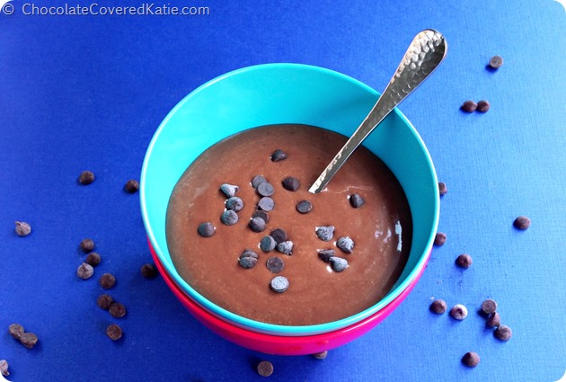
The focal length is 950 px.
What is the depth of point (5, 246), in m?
0.46
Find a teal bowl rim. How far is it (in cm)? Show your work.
Position in the image: (253, 322)
Endpoints: (164, 119), (388, 303)
Span in the image = sqrt((388 - 164)^2 + (303 - 119)^2) = 290 px
Physical span: about 11.2 cm
Distance = focal length * physical span / span in the image = 950 * 11.2 / 290 = 36.7 cm
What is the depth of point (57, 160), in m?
0.49
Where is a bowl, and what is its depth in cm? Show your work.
Position in the image: (286, 107)
Endpoints: (154, 139), (437, 182)
Span in the image = sqrt((437 - 154)^2 + (182 - 139)^2) = 286 px
Physical span: about 12.7 cm
Distance = focal length * physical span / span in the image = 950 * 12.7 / 286 = 42.2 cm
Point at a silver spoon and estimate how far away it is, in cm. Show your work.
Position in the image: (393, 95)
Endpoints: (313, 192), (441, 34)
Span in the image = sqrt((441 - 313)^2 + (192 - 34)^2) = 203 px
Physical span: about 8.7 cm
Distance = focal length * physical span / span in the image = 950 * 8.7 / 203 = 40.7 cm
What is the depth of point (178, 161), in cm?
42.2
